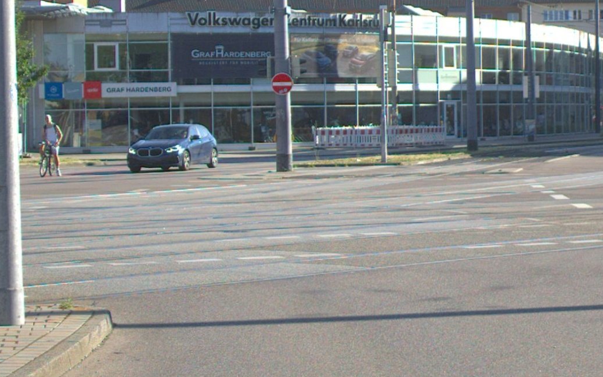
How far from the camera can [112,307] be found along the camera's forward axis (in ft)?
53.5

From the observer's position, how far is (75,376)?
12.0 m

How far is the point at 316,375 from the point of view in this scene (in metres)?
12.3

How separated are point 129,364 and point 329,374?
1315 millimetres

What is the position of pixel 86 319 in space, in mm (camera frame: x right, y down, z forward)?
(-1528, 930, 14255)

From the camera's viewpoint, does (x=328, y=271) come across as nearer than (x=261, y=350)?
No

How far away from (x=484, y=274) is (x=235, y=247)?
17.0ft

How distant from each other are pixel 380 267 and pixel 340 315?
4.12 m

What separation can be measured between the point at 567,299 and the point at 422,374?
5051 millimetres

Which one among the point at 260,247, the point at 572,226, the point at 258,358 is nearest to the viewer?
the point at 258,358

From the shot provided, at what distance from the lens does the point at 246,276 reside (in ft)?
63.0

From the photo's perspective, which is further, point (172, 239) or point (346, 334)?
point (172, 239)

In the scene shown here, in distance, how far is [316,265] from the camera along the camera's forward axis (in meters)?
20.4

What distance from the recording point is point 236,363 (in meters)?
12.8

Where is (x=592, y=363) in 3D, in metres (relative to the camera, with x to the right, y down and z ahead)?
(1.91, 1.14, 13.04)

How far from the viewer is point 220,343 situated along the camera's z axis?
13.9 m

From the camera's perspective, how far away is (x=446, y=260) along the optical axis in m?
21.0

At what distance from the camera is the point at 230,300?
16.9m

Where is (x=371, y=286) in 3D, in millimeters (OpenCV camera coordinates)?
(634, 888, 18101)

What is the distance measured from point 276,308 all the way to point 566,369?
4.28 metres

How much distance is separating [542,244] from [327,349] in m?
9.88

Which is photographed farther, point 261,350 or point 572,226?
point 572,226

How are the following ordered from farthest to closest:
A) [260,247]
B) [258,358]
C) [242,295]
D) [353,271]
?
1. [260,247]
2. [353,271]
3. [242,295]
4. [258,358]
